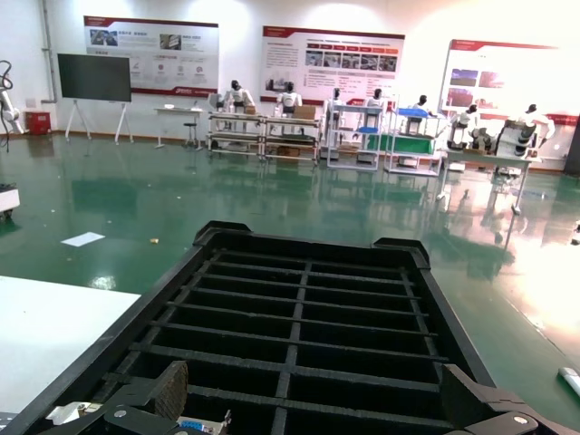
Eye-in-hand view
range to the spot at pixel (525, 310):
223 centimetres
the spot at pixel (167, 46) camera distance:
617 centimetres
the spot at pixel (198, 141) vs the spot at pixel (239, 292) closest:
The spot at pixel (239, 292)
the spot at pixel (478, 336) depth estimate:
194 centimetres
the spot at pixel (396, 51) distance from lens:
573 centimetres
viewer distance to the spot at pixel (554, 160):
572 centimetres
